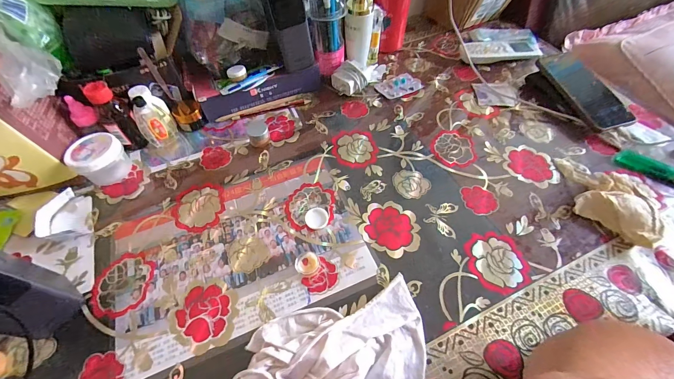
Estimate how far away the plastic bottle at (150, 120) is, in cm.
45.8
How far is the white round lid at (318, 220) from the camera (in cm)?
40.0
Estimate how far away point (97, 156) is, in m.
0.40
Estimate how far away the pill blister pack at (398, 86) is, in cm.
54.9
